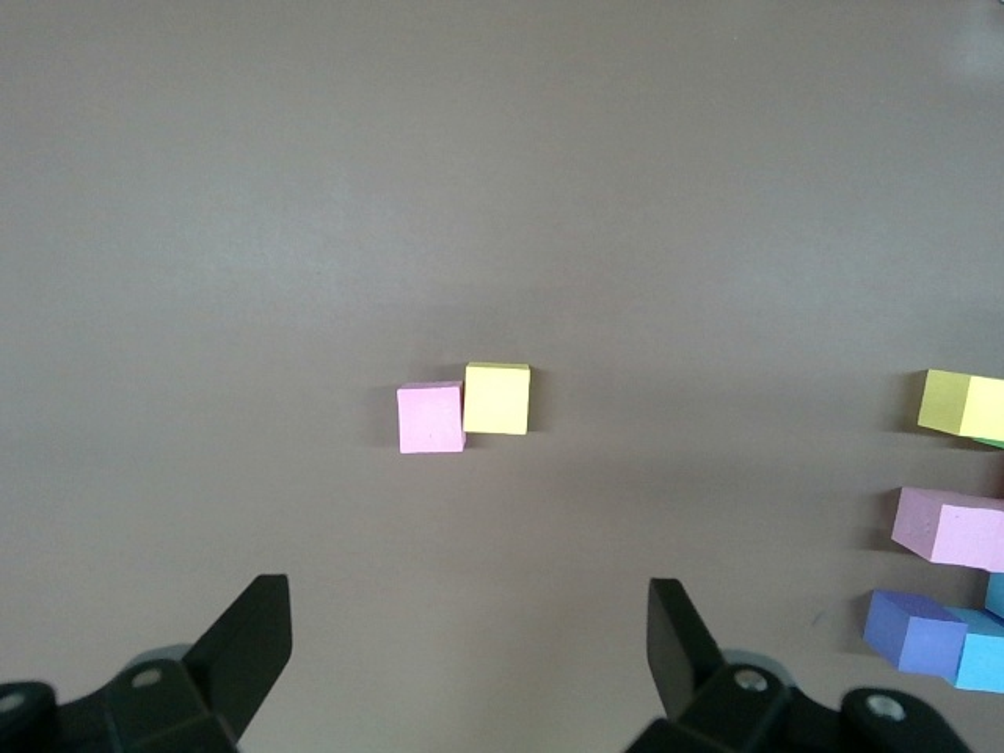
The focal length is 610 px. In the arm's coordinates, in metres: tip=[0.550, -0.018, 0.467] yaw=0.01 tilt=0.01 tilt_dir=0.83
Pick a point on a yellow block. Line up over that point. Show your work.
Yellow block: pixel (496, 388)
Where the gripper would land: (492, 415)
Error right in the image ~ 0.004 m
Error up in the image ~ 0.026 m
Image right, in the arm's axes = (cos(yaw), sin(yaw)) = (cos(0.01), sin(0.01)) = (1.000, 0.010)
Image up, in the arm's axes = (-sin(yaw), cos(yaw)) = (-0.010, 1.000)
Move = error right * image right + error up * image up = 0.004 * (1.000, 0.010) + 0.026 * (-0.010, 1.000) = (0.004, 0.026) m
Goal = tip + move = (0.550, -0.018) + (0.004, 0.026) = (0.554, 0.008) m
Distance to move = sqrt(0.004**2 + 0.026**2) = 0.026 m
Lined up already (within 0.02 m)? 0.026 >= 0.02, so no
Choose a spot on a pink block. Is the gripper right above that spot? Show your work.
Pink block: pixel (430, 422)
Where the gripper would land: (492, 415)
Error right in the image ~ -0.059 m
Error up in the image ~ -0.005 m
Image right, in the arm's axes = (cos(yaw), sin(yaw)) = (cos(0.01), sin(0.01)) = (1.000, 0.010)
Image up, in the arm's axes = (-sin(yaw), cos(yaw)) = (-0.010, 1.000)
Move = error right * image right + error up * image up = -0.059 * (1.000, 0.010) + (-0.005) * (-0.010, 1.000) = (-0.059, -0.006) m
Goal = tip + move = (0.550, -0.018) + (-0.059, -0.006) = (0.491, -0.024) m
Distance to move = sqrt((-0.059)**2 + (-0.006)**2) = 0.059 m
Lined up (within 0.02 m)? 0.059 >= 0.02, so no
